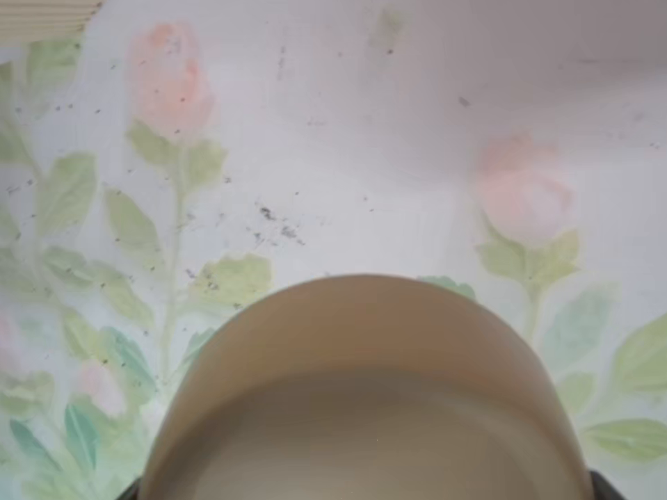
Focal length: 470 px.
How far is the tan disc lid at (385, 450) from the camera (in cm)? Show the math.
Actual size ≈ 6.6 cm
Edge pixels: (151, 450), (580, 450)
Size in the image = 580 - 151 = 429 px
Depth = focal length * actual size / size in the image = 470 * 6.6 / 429 = 7.2 cm
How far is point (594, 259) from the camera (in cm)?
18.8
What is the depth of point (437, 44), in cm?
17.7
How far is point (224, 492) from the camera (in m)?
0.073
